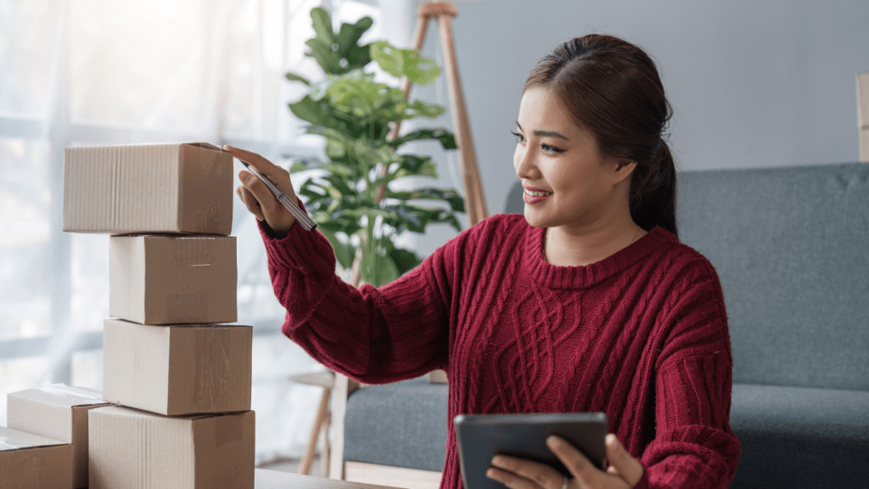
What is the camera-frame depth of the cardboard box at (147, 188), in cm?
84.5
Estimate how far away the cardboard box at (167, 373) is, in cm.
84.6
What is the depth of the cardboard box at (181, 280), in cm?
83.7
